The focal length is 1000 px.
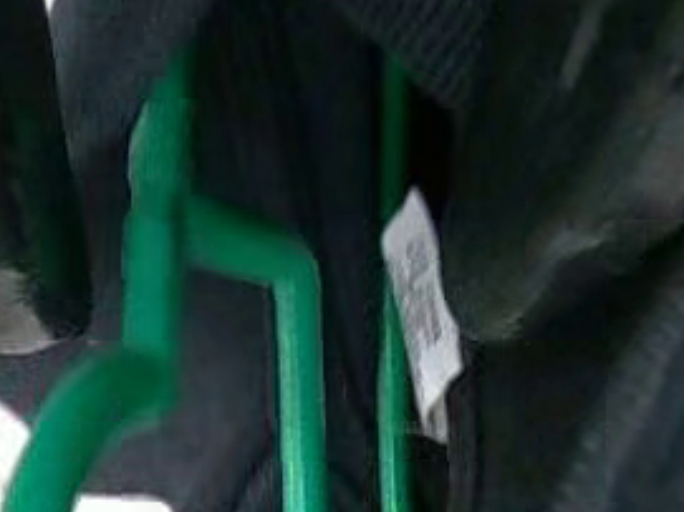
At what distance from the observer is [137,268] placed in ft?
0.328

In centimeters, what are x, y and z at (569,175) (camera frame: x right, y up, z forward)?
(1.5, 0.5, 7.4)

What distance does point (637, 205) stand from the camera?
75mm

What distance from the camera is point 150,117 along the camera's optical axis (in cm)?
10.5

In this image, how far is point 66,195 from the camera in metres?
0.081

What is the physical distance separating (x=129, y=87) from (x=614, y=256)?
1.88 inches

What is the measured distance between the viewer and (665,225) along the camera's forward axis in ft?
0.256

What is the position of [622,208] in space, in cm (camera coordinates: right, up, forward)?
(1.9, 0.3, 7.5)

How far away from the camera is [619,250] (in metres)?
0.080

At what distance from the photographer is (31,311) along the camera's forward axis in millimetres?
86

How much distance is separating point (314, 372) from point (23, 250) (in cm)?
6.6

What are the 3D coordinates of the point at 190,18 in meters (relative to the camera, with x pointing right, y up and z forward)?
(-0.015, 0.023, 0.101)

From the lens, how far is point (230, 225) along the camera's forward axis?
0.388 feet

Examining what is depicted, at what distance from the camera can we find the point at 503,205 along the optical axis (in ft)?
0.269
